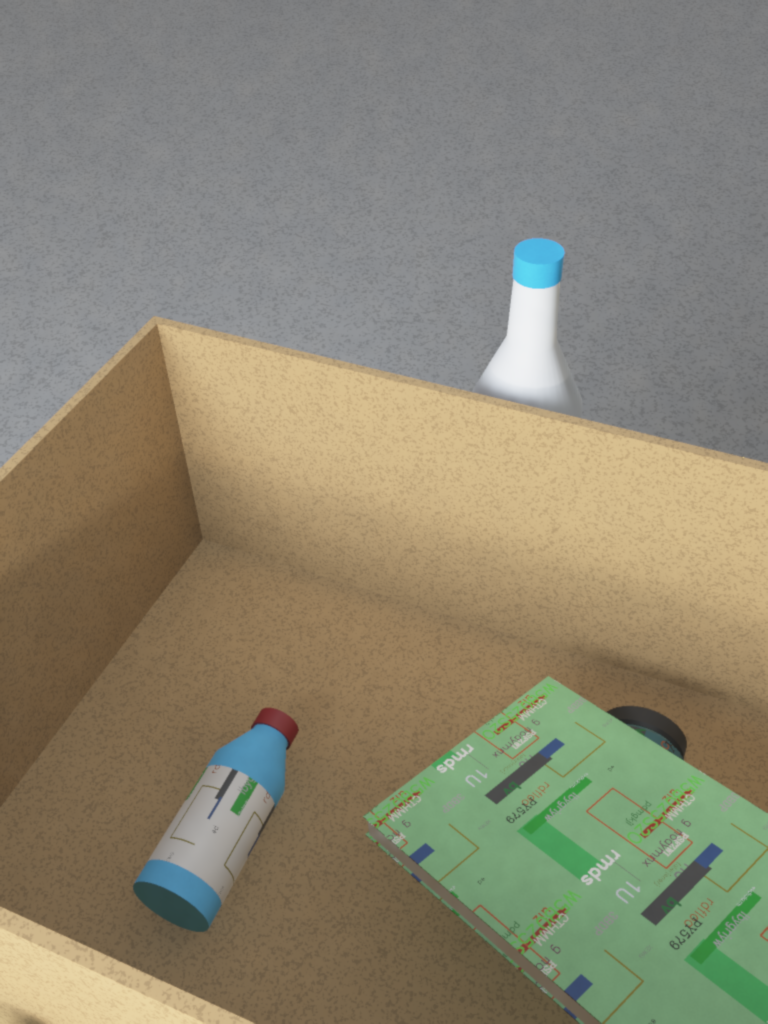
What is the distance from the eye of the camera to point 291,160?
2929 mm

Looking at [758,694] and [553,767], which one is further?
[758,694]

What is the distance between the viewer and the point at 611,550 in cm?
70.3

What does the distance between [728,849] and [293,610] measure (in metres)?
0.375

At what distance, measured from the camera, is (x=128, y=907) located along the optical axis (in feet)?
2.160

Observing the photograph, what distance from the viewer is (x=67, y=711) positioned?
2.486ft

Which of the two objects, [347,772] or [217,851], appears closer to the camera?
[217,851]

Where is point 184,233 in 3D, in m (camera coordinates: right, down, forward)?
(-0.505, -0.705, 2.660)

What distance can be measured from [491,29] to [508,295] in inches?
63.99

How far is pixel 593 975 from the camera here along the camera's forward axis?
52.6cm

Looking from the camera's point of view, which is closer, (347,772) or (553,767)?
(553,767)

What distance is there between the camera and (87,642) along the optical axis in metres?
0.758

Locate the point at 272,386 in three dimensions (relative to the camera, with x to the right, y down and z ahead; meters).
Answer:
(-0.077, -0.087, 0.729)

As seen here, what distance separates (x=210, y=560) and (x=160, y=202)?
7.025 ft

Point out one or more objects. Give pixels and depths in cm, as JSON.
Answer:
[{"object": "bottle", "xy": [218, 825], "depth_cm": 64.1}]

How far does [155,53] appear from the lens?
137.90 inches

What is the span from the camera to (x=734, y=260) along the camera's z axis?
2.503 metres

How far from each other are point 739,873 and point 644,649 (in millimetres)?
210
